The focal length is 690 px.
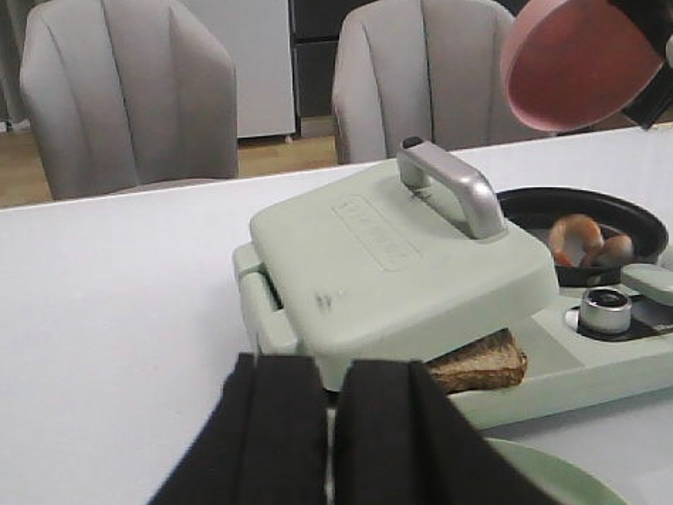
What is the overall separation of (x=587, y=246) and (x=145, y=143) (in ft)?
4.613

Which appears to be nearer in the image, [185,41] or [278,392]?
[278,392]

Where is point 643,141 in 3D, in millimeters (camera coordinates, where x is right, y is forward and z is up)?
(455, 1033, 165)

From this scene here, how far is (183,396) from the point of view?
532 millimetres

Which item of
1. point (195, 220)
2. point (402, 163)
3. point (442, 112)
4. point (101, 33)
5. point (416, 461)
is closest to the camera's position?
point (416, 461)

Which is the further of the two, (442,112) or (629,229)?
(442,112)

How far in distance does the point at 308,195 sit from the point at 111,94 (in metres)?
1.246

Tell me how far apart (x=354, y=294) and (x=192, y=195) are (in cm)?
51.1

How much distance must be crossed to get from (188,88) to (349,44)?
0.510m

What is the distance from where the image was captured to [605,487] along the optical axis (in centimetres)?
40.6

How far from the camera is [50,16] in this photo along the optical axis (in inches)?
62.91

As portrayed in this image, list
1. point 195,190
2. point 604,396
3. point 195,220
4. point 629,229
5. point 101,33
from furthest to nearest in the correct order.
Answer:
point 101,33
point 195,190
point 195,220
point 629,229
point 604,396

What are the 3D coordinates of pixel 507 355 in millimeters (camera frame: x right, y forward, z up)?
(106, 433, -64)

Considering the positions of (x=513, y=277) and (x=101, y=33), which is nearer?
(x=513, y=277)

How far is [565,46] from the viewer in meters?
0.497

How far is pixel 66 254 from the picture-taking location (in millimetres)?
759

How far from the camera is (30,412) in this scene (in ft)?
1.710

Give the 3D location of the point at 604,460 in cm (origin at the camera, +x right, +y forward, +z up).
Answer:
(17.4, 45.7, -13.5)

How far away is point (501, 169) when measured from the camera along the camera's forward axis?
95.0 cm

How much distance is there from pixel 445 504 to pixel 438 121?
4.859 ft

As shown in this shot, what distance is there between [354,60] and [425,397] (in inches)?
53.26

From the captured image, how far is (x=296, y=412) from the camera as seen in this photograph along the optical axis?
95mm

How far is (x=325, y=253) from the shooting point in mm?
505
